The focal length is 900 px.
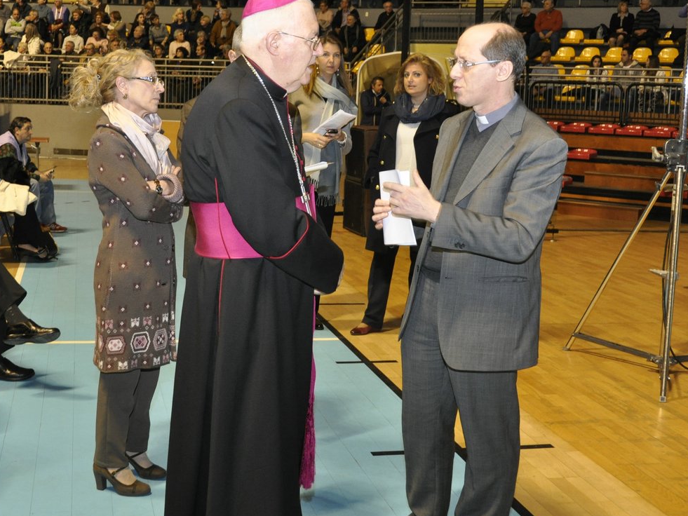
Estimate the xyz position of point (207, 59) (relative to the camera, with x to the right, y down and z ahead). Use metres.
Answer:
(-2.41, -3.51, 15.65)

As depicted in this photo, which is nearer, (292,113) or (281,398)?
(281,398)

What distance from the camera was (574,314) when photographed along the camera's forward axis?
21.4ft

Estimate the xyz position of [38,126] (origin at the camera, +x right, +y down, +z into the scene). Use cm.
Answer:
(-544, -234, 1568)

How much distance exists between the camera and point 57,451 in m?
3.83

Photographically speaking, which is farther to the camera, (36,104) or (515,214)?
(36,104)

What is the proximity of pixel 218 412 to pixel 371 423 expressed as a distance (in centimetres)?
189

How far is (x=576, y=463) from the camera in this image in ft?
12.9

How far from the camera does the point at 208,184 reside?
2475mm

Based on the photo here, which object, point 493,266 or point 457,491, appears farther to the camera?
point 457,491

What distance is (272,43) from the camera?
2469 mm

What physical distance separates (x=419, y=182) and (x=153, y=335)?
123 centimetres

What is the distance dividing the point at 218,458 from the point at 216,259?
555mm

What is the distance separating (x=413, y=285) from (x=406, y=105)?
8.22 ft

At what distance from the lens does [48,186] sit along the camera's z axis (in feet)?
29.2

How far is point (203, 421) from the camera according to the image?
259 cm

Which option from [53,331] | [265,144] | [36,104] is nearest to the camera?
[265,144]

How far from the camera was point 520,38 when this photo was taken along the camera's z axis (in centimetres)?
268

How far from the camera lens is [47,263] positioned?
7.79 metres

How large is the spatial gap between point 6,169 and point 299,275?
20.2 ft

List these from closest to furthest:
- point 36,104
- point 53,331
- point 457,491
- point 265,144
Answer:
point 265,144, point 457,491, point 53,331, point 36,104

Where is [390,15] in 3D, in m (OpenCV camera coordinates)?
(0.80, -4.17, 15.25)

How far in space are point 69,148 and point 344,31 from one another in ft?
17.5
